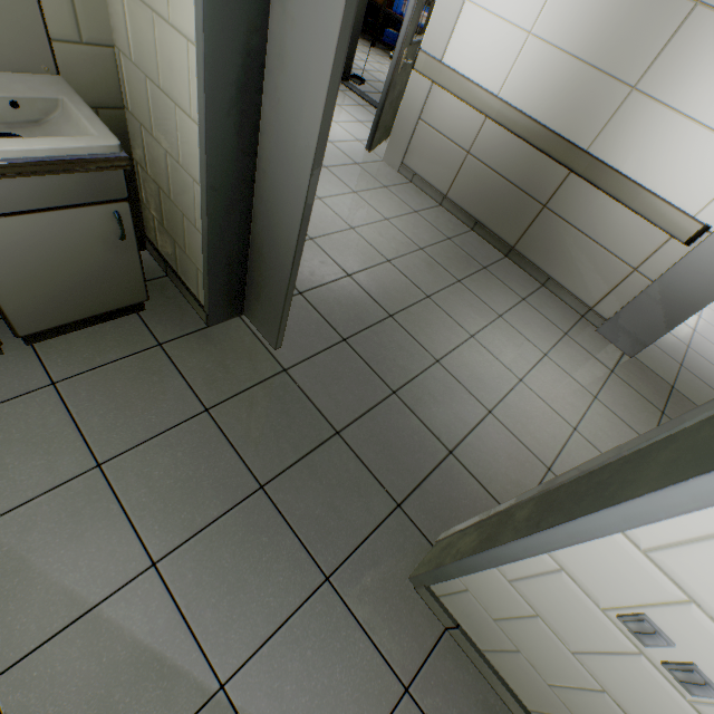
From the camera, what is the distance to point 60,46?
151 centimetres

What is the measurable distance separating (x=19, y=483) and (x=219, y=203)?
1.43 metres

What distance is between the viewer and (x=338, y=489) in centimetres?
182

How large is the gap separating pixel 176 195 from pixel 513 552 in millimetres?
2101

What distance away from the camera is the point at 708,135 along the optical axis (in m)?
2.59

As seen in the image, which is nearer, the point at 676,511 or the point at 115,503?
the point at 676,511

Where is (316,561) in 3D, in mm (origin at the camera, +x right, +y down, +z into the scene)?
(-182, 915, 1596)

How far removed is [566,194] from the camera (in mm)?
3344

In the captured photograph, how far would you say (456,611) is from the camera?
1.50m

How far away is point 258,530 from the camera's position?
160cm

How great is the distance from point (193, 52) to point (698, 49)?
3355mm

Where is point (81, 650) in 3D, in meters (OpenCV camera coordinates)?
(-0.94, 1.01, 1.22)

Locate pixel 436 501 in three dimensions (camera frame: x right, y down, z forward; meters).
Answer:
(0.43, 0.79, 1.94)

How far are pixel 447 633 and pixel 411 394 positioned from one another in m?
1.24

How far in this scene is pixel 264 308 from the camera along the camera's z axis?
6.89 feet

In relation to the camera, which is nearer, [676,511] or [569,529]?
[676,511]

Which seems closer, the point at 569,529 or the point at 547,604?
the point at 569,529

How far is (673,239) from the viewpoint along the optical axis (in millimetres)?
2947

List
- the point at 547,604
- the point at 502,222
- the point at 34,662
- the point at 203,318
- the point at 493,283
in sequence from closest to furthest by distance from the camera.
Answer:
1. the point at 547,604
2. the point at 34,662
3. the point at 203,318
4. the point at 493,283
5. the point at 502,222

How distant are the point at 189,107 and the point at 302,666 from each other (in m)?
2.21

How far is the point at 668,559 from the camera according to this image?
779 mm

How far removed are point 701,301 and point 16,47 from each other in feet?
14.8

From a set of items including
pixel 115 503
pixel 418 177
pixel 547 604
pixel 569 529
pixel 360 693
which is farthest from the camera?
pixel 418 177
